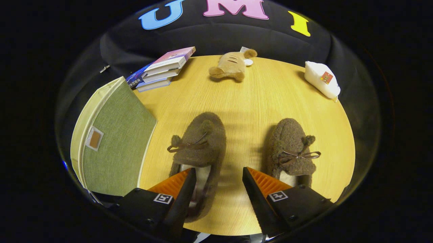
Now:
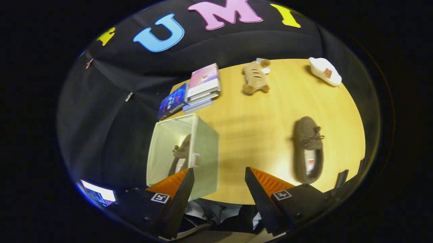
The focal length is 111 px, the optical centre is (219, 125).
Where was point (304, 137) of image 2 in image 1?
[286, 150]
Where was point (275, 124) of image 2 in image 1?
[239, 122]
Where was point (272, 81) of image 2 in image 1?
[252, 75]
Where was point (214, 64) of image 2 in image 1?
[192, 47]
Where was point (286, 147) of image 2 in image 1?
[248, 161]
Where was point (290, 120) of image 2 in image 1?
[263, 123]
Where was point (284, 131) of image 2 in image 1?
[251, 136]
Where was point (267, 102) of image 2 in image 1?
[235, 94]
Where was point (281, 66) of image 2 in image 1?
[270, 65]
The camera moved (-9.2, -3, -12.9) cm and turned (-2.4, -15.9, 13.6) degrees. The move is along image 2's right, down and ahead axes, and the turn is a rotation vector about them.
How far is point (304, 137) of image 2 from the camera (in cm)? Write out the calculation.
In image 1: (286, 150)
Lens distortion: too large to triangulate
Depth by eye ≈ 24.1 cm
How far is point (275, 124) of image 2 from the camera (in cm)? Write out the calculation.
In image 1: (239, 122)
Lens distortion: too large to triangulate
Depth by eye ≈ 36.3 cm
